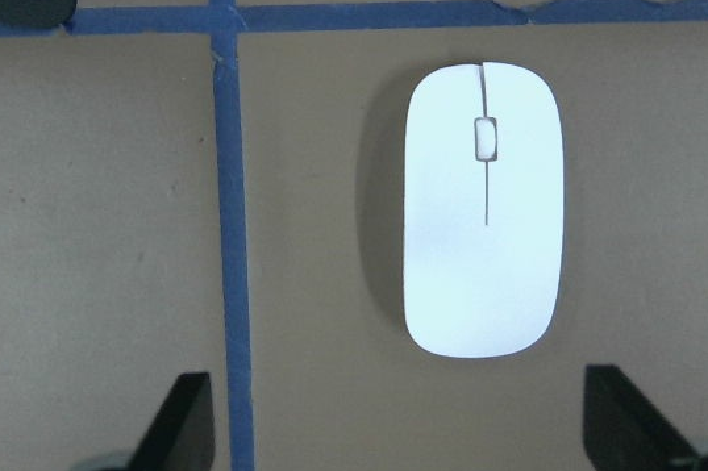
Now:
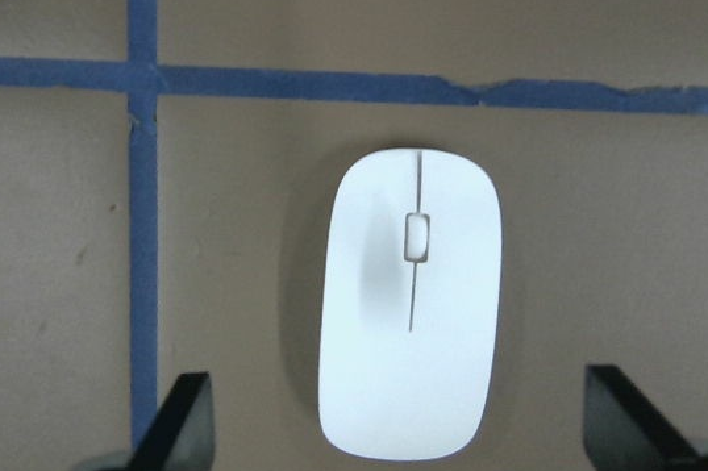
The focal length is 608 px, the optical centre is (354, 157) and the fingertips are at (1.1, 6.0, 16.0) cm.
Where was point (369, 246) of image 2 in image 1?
[442, 153]
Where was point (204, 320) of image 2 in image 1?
[289, 241]
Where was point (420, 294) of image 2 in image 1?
[493, 191]
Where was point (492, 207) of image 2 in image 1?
[551, 107]
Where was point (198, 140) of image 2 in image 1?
[275, 72]
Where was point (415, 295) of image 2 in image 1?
[488, 191]
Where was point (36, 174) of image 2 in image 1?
[129, 114]
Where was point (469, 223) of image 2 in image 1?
[531, 122]
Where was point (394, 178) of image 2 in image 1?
[460, 88]
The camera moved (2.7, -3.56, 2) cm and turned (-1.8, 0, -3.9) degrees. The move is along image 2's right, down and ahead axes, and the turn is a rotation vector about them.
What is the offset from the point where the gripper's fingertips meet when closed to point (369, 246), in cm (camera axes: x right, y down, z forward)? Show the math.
In image 1: (442, 153)
Lens distortion: small
With the camera's turn undone = (442, 153) rotated by (1.8, 0, 3.9) degrees = (443, 140)
Shift in y = 140 - 246 = -106 px
Pixels from centre = 140 - 157 = -17 px
Depth = (focal length * move down - pixels from centre * move ahead) / shift = (608 * (-3.56) - (-17) * 2) / (-106) = (-2164.48 - (-34)) / (-106) = -2130.48 / (-106) = 20.1 cm
Right of the camera = (x - centre x) * depth / focal length = (369 - 354) * 20.1 / 608 = 0.5 cm
Down from the camera = (y - centre y) * depth / focal length = (246 - 157) * 20.1 / 608 = 2.9 cm
Offset = (right, down, depth) - fingertips = (0.5, 2.9, 20.1) - (1.1, 6.0, 16.0) = (-0.6, -3.1, 4.1) cm
Between the fingers? no
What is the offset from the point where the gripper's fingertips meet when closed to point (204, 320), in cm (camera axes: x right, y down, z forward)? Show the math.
In image 1: (289, 241)
Lens distortion: small
With the camera's turn undone = (289, 241) rotated by (1.8, 0, 3.9) degrees = (284, 217)
Shift in y = 217 - 320 = -103 px
Pixels from centre = 217 - 157 = 60 px
Depth = (focal length * move down - pixels from centre * move ahead) / shift = (608 * (-3.56) - 60 * 2) / (-103) = (-2164.48 - 120) / (-103) = -2284.48 / (-103) = 22.2 cm
Right of the camera = (x - centre x) * depth / focal length = (204 - 354) * 22.2 / 608 = -5.5 cm
Down from the camera = (y - centre y) * depth / focal length = (320 - 157) * 22.2 / 608 = 6.0 cm
Offset = (right, down, depth) - fingertips = (-5.5, 6.0, 22.2) - (1.1, 6.0, 16.0) = (-6.6, 0.0, 6.2) cm
Between the fingers? no
